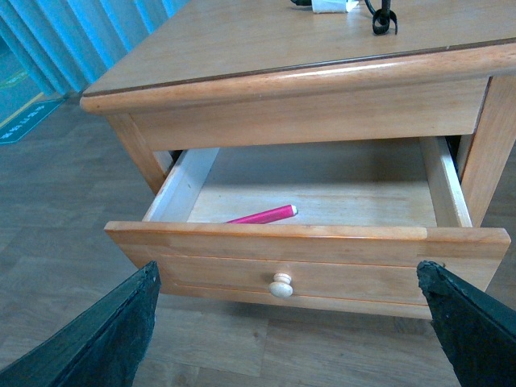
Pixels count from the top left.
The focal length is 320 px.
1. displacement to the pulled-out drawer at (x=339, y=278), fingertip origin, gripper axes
Right by 2.7 inches, down by 6.1 inches, forward by 6.1 inches.
